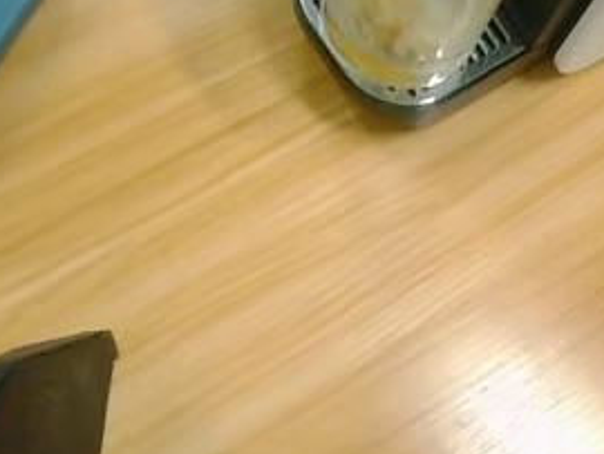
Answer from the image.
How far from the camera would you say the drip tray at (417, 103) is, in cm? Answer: about 27.9 centimetres
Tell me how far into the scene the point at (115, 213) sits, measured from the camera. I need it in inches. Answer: about 10.7 inches
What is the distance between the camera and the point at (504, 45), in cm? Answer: about 28.8 centimetres
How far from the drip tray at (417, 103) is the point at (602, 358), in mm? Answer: about 131 millimetres
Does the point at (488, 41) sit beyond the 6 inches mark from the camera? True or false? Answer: true
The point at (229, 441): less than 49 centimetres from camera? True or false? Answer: true
